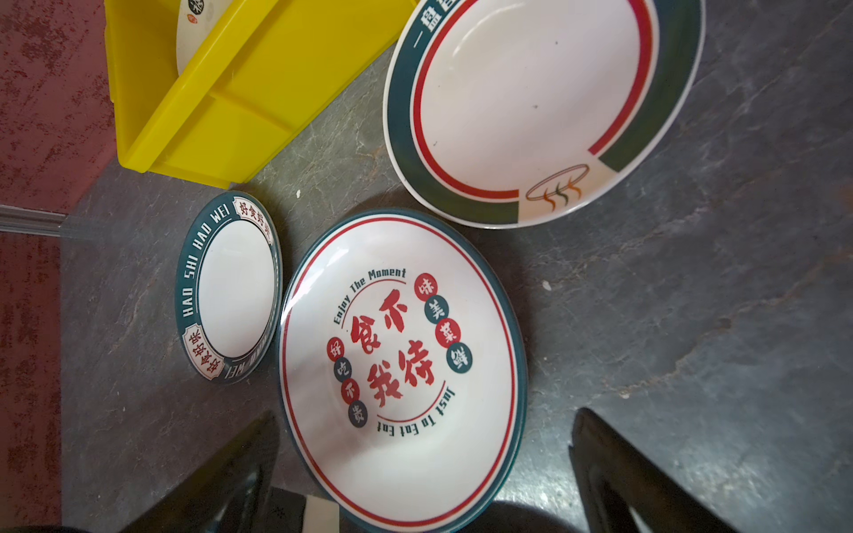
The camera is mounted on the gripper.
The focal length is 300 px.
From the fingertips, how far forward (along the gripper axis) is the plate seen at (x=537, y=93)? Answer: 5.7 inches.
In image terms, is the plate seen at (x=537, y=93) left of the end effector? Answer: No.
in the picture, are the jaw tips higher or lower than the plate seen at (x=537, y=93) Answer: Lower.
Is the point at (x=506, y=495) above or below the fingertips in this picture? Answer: Below.
